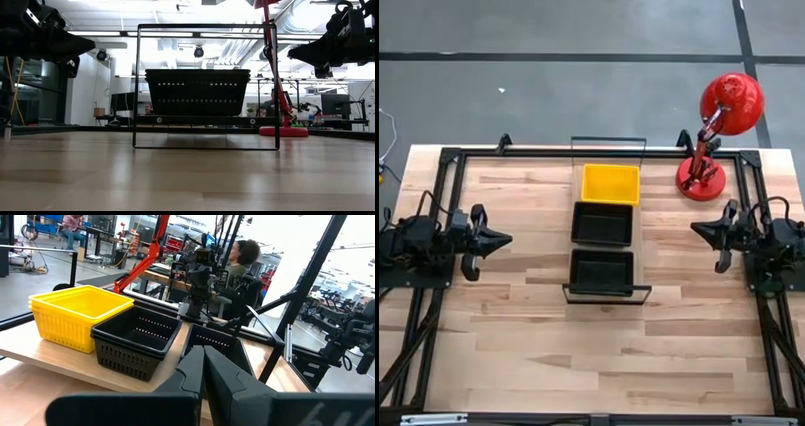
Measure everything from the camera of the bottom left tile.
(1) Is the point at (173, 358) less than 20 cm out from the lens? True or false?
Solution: False.
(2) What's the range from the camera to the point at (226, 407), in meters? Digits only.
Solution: 0.066
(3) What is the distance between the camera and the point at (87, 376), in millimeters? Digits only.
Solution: 281
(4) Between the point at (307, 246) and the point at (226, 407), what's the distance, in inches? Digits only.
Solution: 212.3
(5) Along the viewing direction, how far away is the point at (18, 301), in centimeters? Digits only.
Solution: 236.6
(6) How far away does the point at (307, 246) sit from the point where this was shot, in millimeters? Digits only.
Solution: 4358
